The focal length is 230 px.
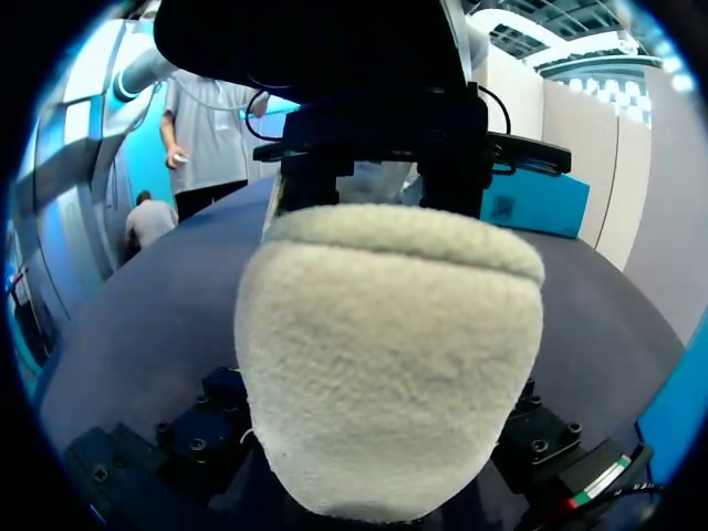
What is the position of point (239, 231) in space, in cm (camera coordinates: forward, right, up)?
(33.3, -21.1, 6.6)

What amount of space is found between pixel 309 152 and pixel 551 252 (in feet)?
1.36

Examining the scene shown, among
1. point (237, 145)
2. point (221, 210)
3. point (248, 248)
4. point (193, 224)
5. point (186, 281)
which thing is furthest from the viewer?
point (237, 145)

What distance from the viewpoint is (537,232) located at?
396 mm

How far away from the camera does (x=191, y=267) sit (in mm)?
237

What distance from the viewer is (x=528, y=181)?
346mm

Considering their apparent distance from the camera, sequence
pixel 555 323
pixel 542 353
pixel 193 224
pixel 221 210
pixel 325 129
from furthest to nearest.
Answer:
pixel 221 210 > pixel 193 224 > pixel 555 323 > pixel 542 353 > pixel 325 129

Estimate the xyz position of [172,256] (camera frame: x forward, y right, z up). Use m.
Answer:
(0.262, -0.302, 0.025)

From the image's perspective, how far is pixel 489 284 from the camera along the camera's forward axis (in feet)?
0.12

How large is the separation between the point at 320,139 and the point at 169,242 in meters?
0.41

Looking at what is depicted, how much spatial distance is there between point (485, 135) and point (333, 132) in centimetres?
5.0

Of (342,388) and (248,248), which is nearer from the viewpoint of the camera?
(342,388)

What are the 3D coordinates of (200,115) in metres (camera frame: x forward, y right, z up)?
(0.605, -0.697, 0.648)

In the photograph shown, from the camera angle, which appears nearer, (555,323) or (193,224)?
(555,323)

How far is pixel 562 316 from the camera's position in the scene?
17.9 cm

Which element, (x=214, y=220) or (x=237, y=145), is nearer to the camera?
(x=214, y=220)

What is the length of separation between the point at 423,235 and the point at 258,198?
58.6 cm

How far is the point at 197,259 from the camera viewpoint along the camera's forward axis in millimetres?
255

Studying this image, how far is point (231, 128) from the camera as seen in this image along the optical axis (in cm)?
75.7

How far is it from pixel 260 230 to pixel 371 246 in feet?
1.15

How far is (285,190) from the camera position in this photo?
0.10 meters

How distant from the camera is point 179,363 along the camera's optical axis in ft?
0.40

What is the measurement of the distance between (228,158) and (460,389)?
43.80 inches
